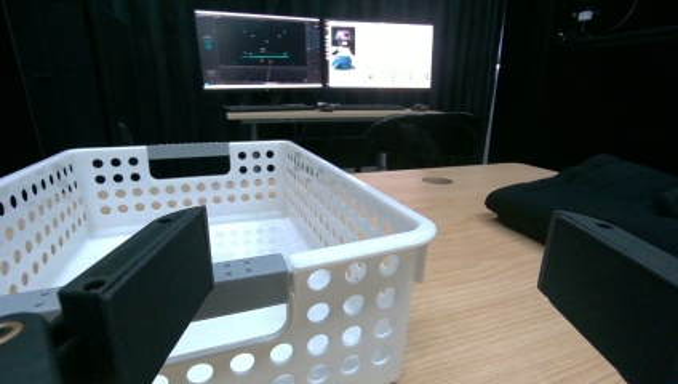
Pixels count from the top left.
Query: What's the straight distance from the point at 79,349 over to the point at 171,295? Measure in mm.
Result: 18 millimeters.
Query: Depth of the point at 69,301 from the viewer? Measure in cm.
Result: 5.2 centimeters.
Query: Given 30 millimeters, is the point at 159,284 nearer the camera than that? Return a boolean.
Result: False
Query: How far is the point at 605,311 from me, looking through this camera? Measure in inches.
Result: 2.6 inches.
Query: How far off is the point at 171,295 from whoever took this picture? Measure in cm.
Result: 6.9 centimeters.
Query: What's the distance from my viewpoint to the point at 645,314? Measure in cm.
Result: 5.9 centimeters.
